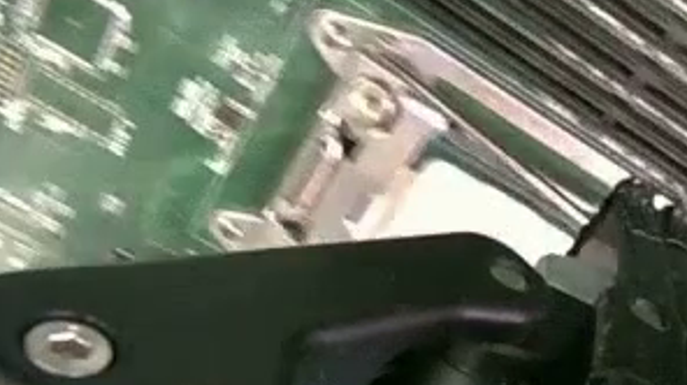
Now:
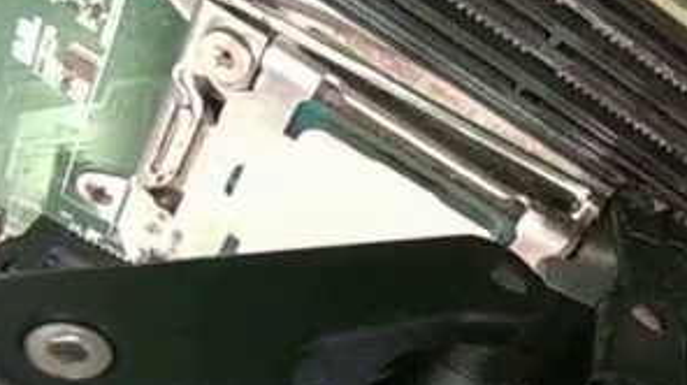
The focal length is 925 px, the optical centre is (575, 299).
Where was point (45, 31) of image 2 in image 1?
[207, 90]
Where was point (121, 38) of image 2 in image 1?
[276, 94]
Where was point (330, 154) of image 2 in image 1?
[448, 182]
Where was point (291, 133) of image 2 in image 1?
[412, 166]
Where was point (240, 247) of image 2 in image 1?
hidden
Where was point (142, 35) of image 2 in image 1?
[295, 91]
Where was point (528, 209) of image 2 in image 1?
hidden
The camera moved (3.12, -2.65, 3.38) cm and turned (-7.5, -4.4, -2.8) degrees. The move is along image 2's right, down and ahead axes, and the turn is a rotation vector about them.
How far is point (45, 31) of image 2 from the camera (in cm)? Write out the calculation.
Same point in image 1: (207, 90)
Lens distortion: too large to triangulate
Depth by eye ≈ 15.6 cm
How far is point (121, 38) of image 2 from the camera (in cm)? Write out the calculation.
Same point in image 1: (276, 94)
Lens distortion: small
With the camera's turn undone = (276, 94) rotated by (7.5, 4.4, 2.8) degrees = (356, -45)
Shift in x = 356 − 121 = 235 px
Pixels from centre = 356 − 575 = -219 px
Depth = (focal length × move right − pixels from centre × move ahead) / shift = (925 × 3.12 − (-219) × 3.38) / 235 = (2886 − (-740.22)) / 235 = 3626.22 / 235 = 15.4 cm
